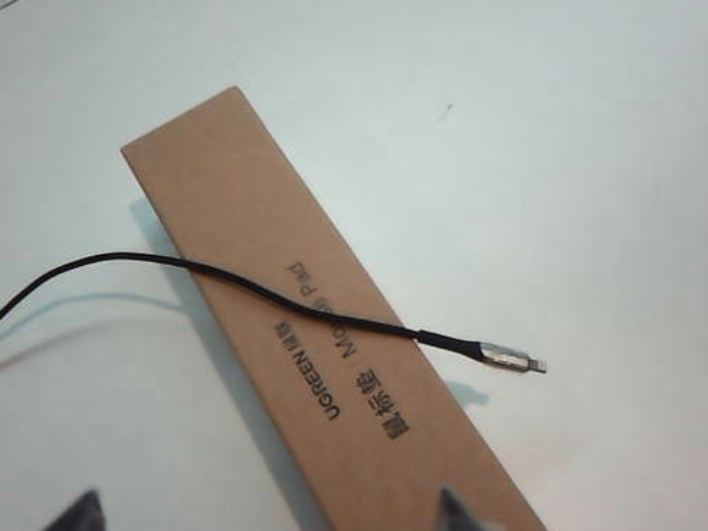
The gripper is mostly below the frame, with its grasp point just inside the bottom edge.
Question: What is the depth gap between the gripper fingertips and the box at (331,364), along the approach direction only? [mm]
Answer: ~146 mm

Question: By how much, and which way, is the box at (331,364) off to the side of the gripper? [mm]
Answer: Right by 8 mm

